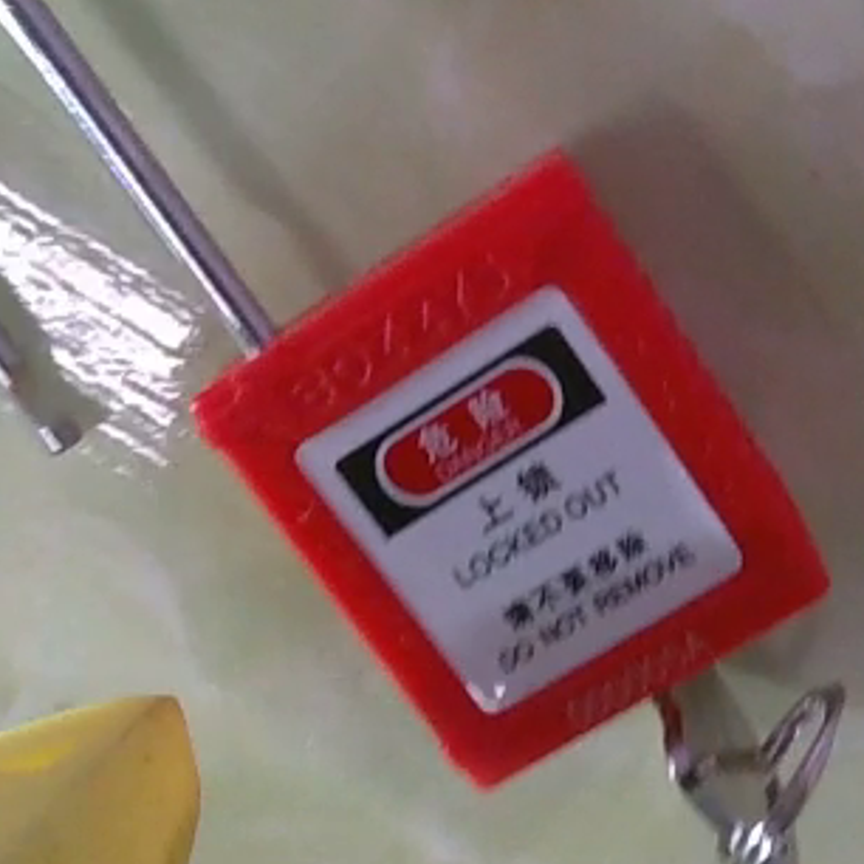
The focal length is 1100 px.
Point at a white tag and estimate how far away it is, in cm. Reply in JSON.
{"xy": [515, 492], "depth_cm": 9.5}
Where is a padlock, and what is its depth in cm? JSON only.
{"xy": [489, 441], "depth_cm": 9.4}
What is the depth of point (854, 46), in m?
0.105
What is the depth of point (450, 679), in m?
0.099
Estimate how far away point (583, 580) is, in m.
0.097
